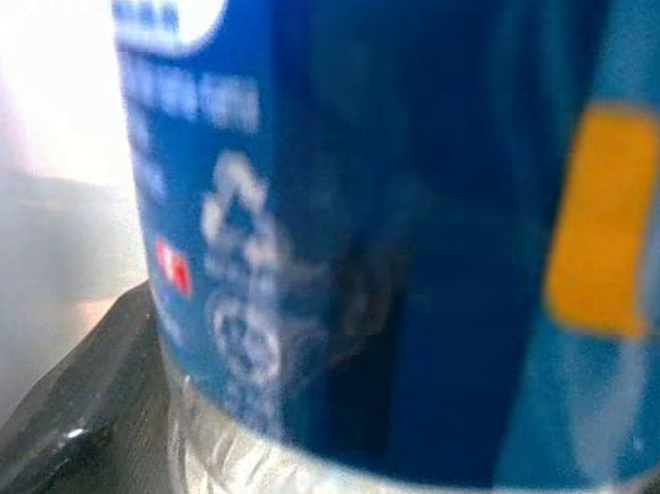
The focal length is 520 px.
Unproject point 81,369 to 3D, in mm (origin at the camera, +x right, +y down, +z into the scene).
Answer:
(-31, 15, 66)

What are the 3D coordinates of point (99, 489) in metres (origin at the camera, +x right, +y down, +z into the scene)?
(-0.028, 0.029, 0.063)

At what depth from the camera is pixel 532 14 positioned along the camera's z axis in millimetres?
42

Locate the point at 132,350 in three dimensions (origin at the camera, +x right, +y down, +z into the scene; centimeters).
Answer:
(-2.6, 1.4, 6.8)

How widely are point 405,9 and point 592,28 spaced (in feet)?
0.05

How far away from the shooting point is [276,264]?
0.06 metres

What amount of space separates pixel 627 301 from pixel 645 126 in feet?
0.06

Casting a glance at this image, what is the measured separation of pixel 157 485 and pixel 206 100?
5.4 cm

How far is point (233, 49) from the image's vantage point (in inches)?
2.01

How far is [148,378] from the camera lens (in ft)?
0.23

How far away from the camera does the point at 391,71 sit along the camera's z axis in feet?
0.15

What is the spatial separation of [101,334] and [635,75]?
0.07m

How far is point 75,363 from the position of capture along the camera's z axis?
0.07 metres

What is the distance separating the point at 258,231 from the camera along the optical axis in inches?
2.28

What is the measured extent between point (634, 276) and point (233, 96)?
1.82 inches

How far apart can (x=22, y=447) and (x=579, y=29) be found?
7.1 cm

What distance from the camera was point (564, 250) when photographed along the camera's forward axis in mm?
51

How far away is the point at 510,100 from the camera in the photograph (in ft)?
0.15
